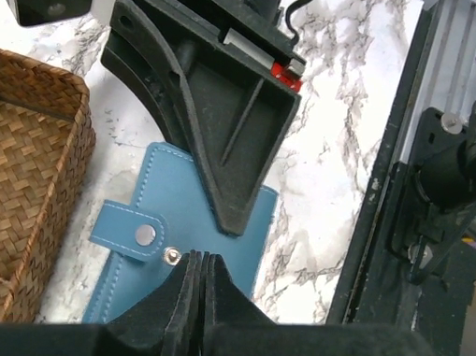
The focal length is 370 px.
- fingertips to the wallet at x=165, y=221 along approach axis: 2.9 cm
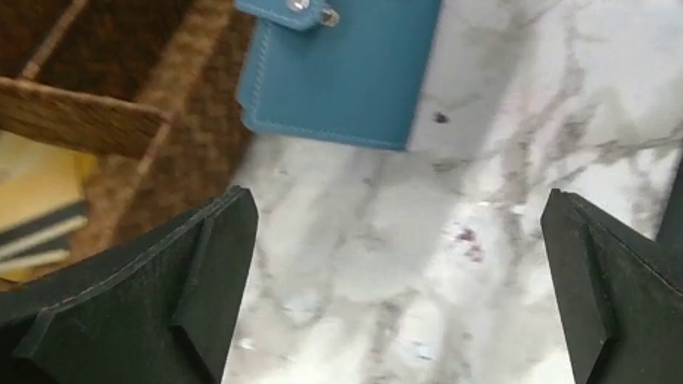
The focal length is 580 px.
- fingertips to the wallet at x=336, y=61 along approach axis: 9.7 cm
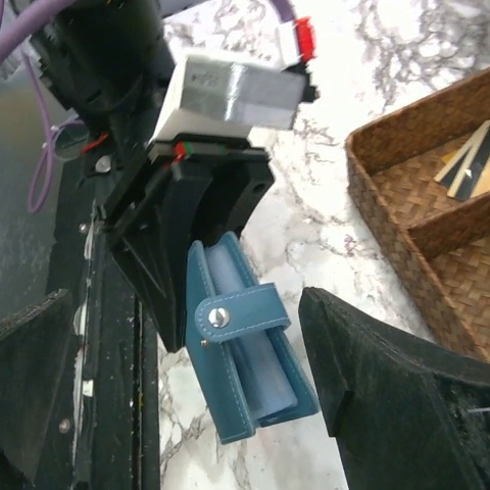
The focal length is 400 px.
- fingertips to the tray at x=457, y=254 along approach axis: 13.9 cm
